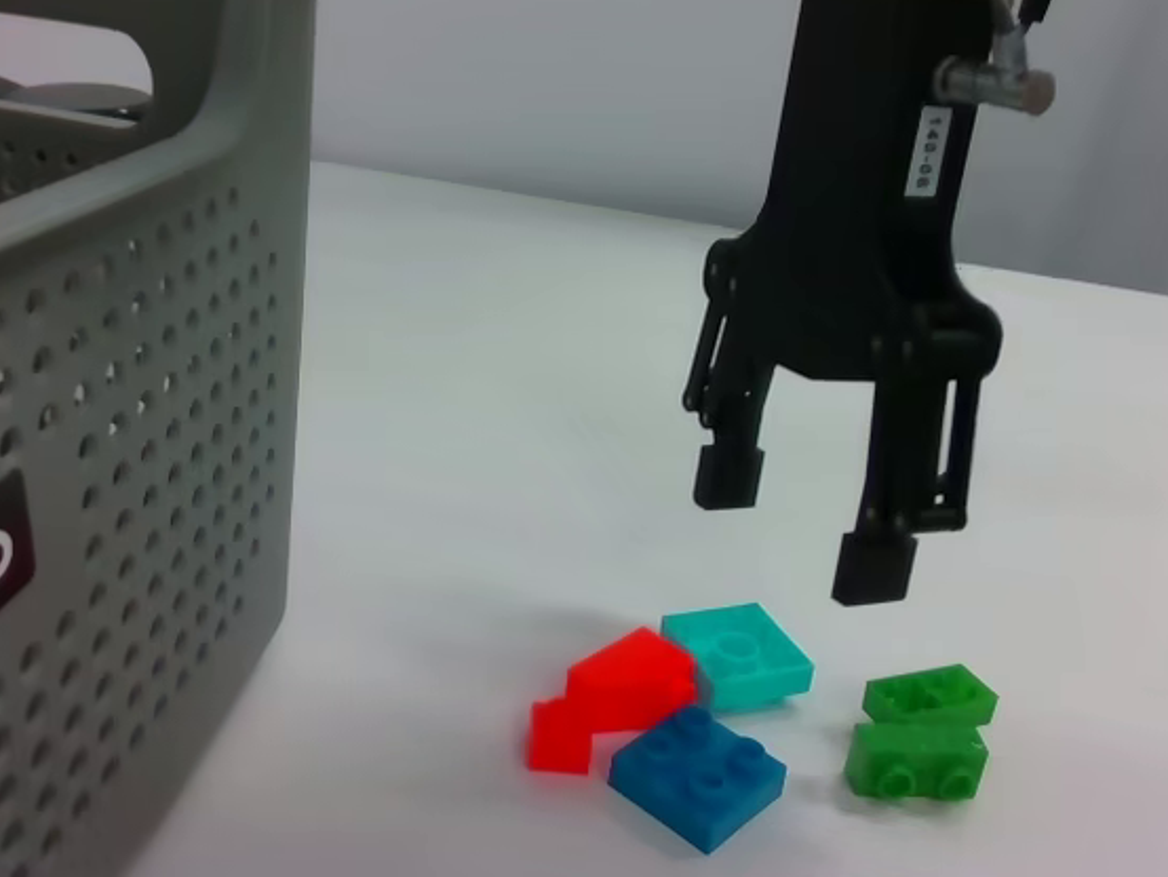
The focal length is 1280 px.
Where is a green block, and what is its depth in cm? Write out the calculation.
Location: (935, 762)
Edge pixels: (848, 762), (985, 762)
Span in the image = 985 - 848 = 137 px
Actual span: about 3.3 cm
Depth = focal length * actual span / span in the image = 1280 * 3.3 / 137 = 30.8 cm
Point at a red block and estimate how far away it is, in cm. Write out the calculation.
Location: (635, 681)
Edge pixels: (583, 713), (688, 654)
Span in the image = sqrt((688 - 583)^2 + (713 - 654)^2) = 120 px
Actual span: about 3.3 cm
Depth = focal length * actual span / span in the image = 1280 * 3.3 / 120 = 35.2 cm
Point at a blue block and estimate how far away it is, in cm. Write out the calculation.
Location: (692, 772)
Edge pixels: (644, 736), (755, 815)
Span in the image = sqrt((755 - 644)^2 + (815 - 736)^2) = 136 px
Actual span: about 3.2 cm
Depth = focal length * actual span / span in the image = 1280 * 3.2 / 136 = 30.1 cm
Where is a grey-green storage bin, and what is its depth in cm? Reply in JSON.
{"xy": [72, 285], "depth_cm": 21.5}
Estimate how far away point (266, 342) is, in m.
0.303
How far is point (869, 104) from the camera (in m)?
0.283
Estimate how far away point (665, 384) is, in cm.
55.4
